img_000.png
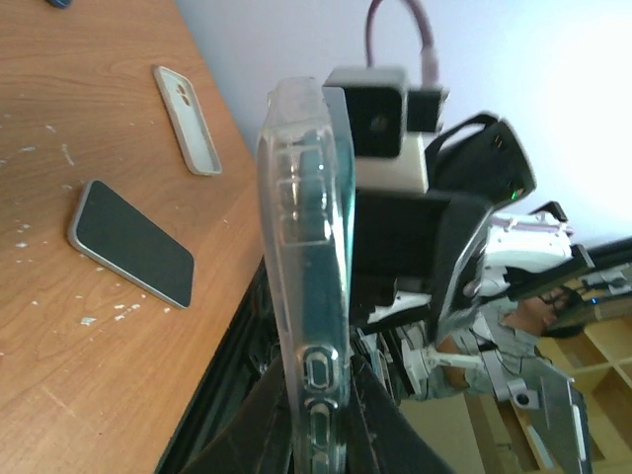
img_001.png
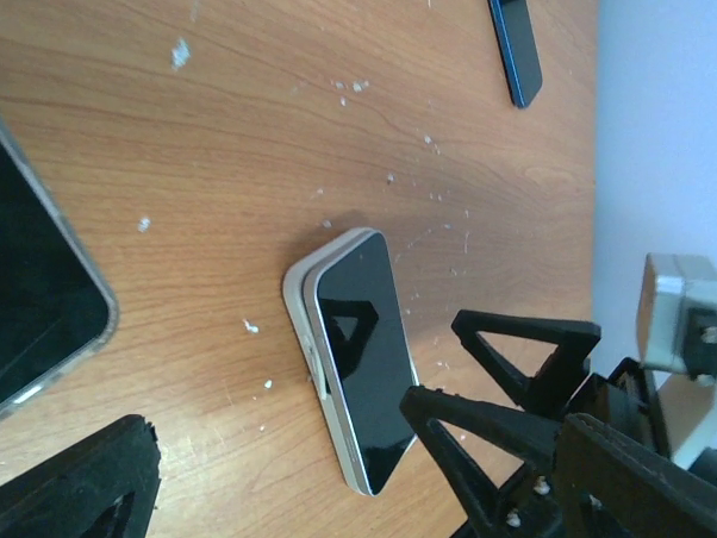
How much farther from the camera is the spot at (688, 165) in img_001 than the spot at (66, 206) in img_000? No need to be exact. 364 millimeters.
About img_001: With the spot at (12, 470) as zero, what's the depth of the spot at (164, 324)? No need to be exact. 39 millimeters.
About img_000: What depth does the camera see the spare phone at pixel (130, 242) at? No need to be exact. 353 millimeters.
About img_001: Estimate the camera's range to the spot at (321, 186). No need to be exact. 254 millimeters.
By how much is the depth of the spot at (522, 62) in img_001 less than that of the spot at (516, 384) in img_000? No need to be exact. 382 millimeters.
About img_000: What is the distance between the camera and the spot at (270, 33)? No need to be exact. 691 millimeters.
